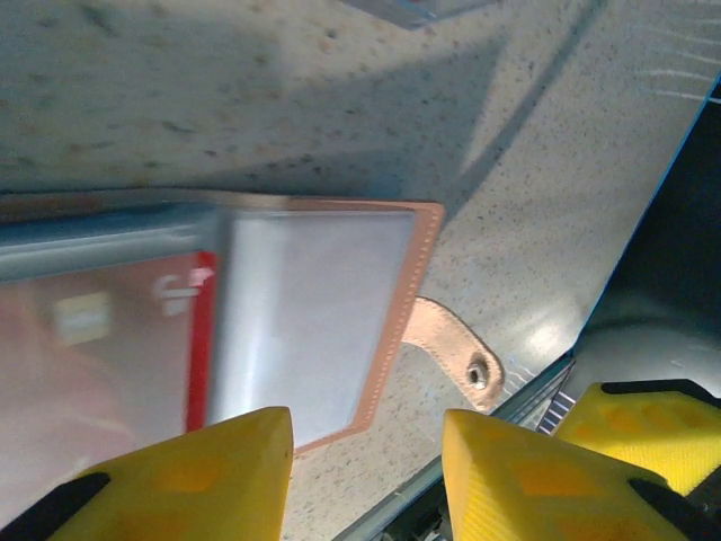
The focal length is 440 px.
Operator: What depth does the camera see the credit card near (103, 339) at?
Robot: 8.9 centimeters.
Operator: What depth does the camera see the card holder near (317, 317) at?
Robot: 13.9 centimeters.
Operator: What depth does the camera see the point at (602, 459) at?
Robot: 6.8 centimeters.
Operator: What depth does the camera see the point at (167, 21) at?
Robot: 8.3 centimeters.
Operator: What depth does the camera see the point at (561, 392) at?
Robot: 66.8 centimeters.
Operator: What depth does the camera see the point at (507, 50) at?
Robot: 16.4 centimeters.
